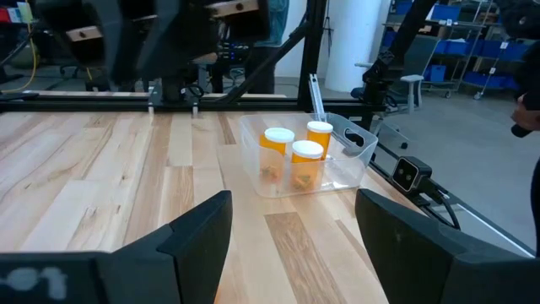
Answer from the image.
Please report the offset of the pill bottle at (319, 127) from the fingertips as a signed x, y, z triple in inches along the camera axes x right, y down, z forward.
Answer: (2.5, -2.4, 12.7)
